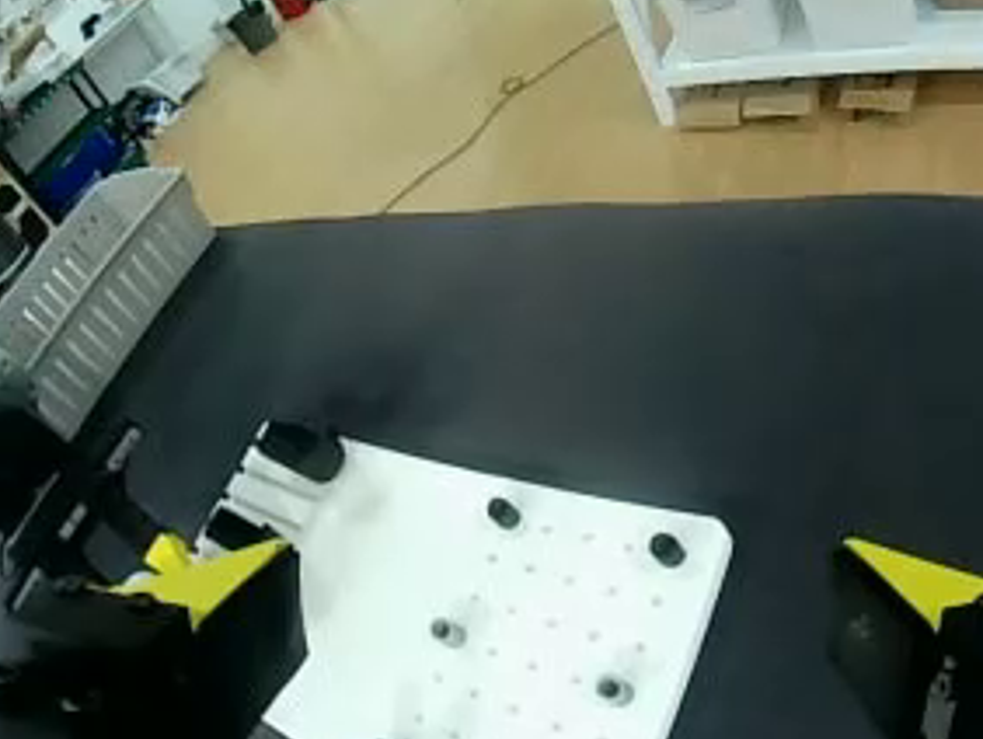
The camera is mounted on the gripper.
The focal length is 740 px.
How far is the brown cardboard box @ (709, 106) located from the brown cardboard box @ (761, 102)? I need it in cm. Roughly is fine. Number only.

14

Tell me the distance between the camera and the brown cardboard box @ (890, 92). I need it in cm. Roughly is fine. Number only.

152

